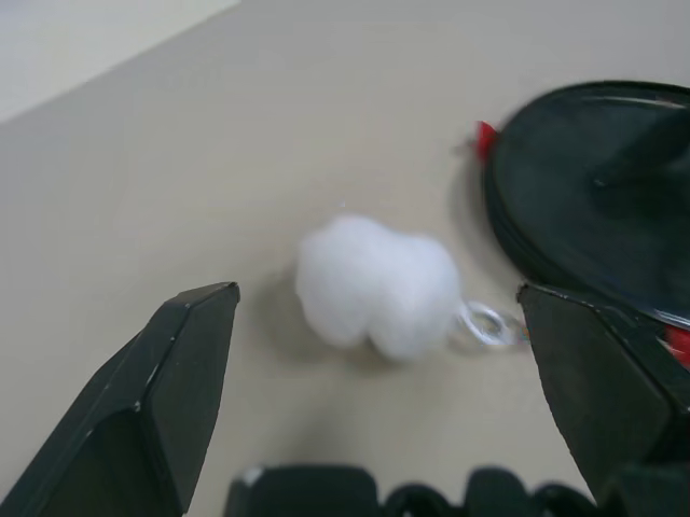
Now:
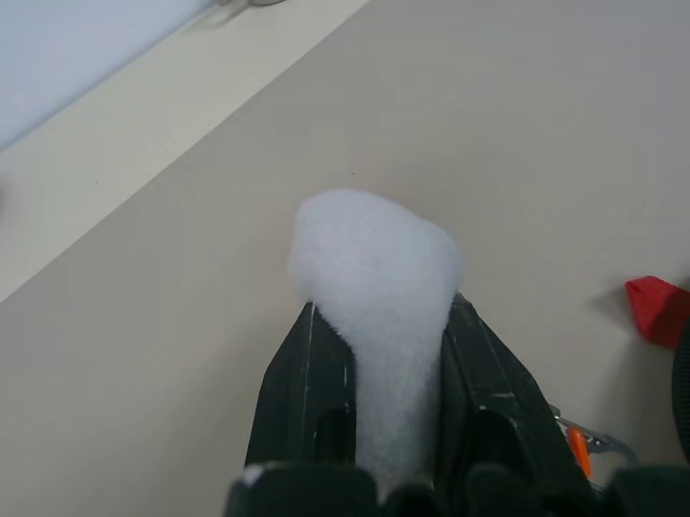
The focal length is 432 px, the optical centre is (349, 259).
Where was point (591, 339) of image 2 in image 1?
[439, 177]
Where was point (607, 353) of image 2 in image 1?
[449, 183]
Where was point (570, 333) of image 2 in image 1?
[427, 174]
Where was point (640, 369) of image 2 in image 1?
[468, 190]
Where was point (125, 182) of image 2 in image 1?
[40, 89]
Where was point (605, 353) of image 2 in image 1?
[448, 183]
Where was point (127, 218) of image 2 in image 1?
[47, 115]
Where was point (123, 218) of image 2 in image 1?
[42, 115]
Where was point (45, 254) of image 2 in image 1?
out of view
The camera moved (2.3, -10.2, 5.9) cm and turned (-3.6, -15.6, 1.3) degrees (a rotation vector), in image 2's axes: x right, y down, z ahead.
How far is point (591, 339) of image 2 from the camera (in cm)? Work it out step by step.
Same point in image 1: (439, 177)
Lens distortion: small
Corrected for the turn = (439, 177) rotated by (3.6, 15.6, -1.3) degrees = (573, 135)
Disparity in y = 135 - 339 = -204 px
Pixels from centre = 135 - 259 = -124 px
Depth = (focal length * move down - pixels from centre * move ahead) / disparity = (432 * (-10.2) - (-124) * 5.9) / (-204) = (-4406.4 - (-731.6)) / (-204) = -3674.8 / (-204) = 18.0 cm
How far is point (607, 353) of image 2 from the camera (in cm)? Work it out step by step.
Same point in image 1: (449, 183)
Lens distortion: small
Corrected for the turn = (449, 183) rotated by (3.6, 15.6, -1.3) degrees = (585, 140)
Disparity in y = 140 - 353 = -213 px
Pixels from centre = 140 - 259 = -119 px
Depth = (focal length * move down - pixels from centre * move ahead) / disparity = (432 * (-10.2) - (-119) * 5.9) / (-213) = (-4406.4 - (-702.1)) / (-213) = -3704.3 / (-213) = 17.4 cm
